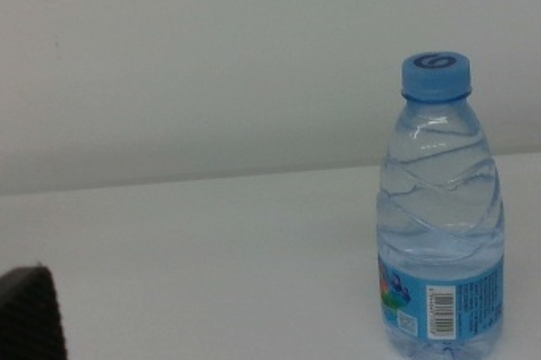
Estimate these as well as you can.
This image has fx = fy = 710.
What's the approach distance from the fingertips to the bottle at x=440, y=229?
197 mm
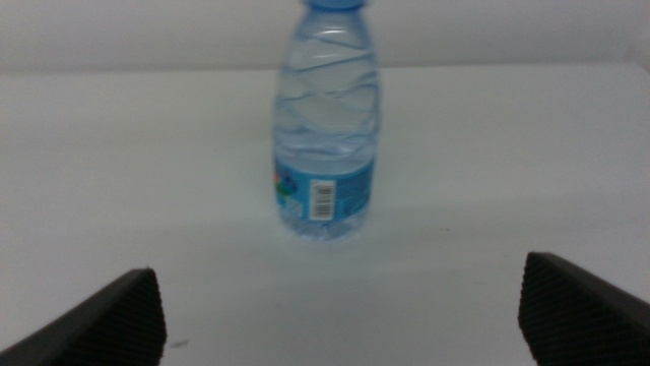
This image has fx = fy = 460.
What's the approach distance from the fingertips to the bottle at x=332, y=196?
146 mm
